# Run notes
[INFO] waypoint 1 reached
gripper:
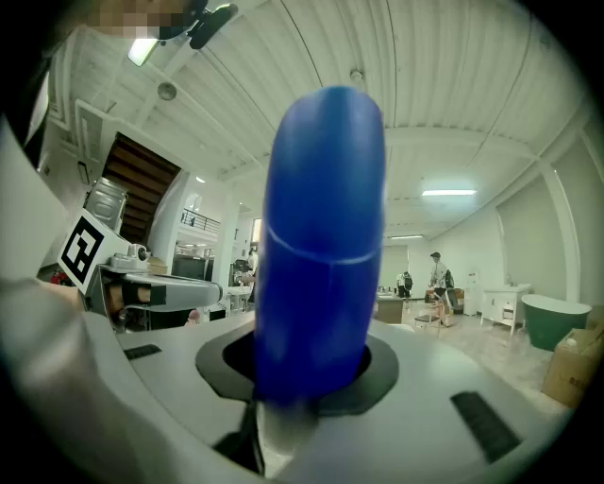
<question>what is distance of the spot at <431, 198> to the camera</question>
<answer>259cm</answer>
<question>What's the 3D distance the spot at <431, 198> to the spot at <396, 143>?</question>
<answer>226cm</answer>
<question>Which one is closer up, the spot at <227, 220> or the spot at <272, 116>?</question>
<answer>the spot at <272, 116></answer>
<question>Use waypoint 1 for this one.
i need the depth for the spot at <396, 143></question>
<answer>135cm</answer>
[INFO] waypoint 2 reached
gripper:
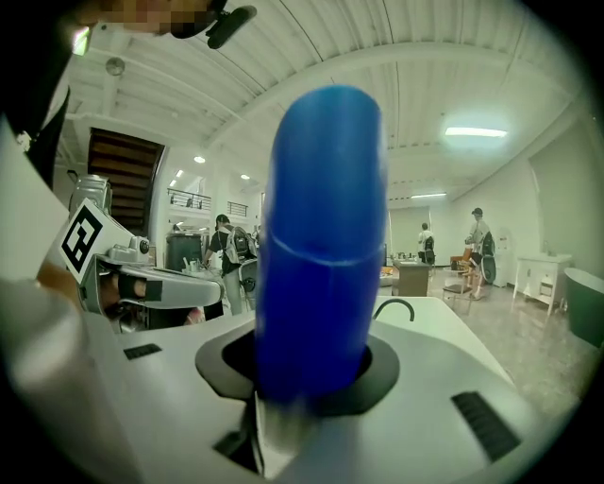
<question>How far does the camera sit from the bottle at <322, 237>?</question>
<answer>6cm</answer>
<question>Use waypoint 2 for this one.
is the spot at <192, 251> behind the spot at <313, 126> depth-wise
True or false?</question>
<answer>true</answer>
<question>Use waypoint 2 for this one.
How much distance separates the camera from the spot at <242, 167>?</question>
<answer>270cm</answer>
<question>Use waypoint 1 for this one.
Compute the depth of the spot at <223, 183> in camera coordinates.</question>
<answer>245cm</answer>
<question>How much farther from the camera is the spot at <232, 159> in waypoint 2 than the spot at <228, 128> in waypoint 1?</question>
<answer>97cm</answer>
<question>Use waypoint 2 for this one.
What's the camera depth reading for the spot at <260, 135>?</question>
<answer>207cm</answer>
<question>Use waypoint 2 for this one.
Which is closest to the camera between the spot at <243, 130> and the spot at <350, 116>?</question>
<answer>the spot at <350, 116></answer>
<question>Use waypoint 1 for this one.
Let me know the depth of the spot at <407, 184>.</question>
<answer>238cm</answer>
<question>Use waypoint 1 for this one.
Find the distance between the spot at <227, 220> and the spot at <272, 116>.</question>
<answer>196cm</answer>
